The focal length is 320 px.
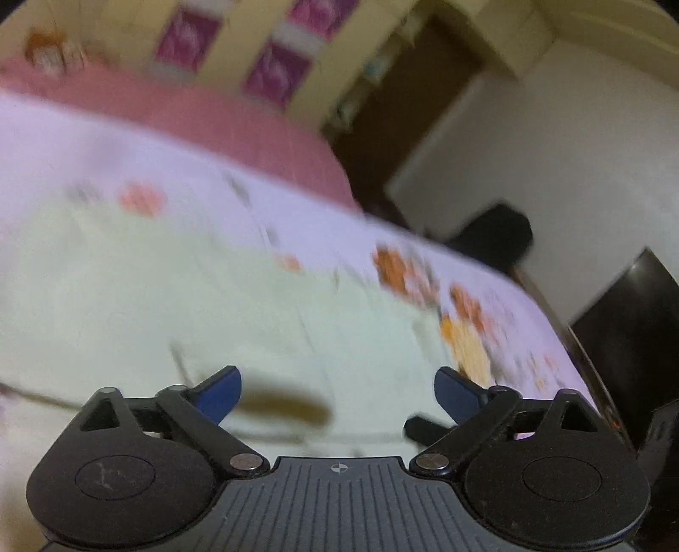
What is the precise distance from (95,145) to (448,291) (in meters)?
0.568

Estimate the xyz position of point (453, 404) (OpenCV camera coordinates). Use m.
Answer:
(0.046, 0.043, 0.117)

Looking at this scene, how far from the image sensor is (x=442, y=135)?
3046 mm

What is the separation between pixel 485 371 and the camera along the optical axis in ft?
1.367

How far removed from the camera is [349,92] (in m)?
2.533

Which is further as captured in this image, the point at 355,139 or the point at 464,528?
the point at 355,139

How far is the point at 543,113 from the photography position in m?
2.030

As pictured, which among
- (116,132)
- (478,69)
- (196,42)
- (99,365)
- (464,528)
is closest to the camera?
(464,528)

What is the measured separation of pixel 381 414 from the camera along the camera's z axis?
24.2 centimetres

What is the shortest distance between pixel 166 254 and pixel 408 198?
342.0 cm

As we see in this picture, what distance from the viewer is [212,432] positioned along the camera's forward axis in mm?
73

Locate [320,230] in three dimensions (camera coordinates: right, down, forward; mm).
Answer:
(-26, -88, 420)

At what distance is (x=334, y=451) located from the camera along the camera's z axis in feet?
0.651

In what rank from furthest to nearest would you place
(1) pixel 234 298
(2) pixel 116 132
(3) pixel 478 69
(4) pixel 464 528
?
(3) pixel 478 69, (2) pixel 116 132, (1) pixel 234 298, (4) pixel 464 528

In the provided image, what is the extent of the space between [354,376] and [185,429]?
195mm

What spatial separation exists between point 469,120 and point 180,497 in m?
3.576

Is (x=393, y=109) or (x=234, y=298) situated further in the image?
(x=393, y=109)

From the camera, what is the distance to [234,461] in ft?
0.204

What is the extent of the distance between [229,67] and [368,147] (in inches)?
67.45

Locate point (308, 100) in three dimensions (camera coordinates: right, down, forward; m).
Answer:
(-0.241, -1.530, 2.143)

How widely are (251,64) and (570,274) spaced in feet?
8.892

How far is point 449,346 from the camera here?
0.404 metres
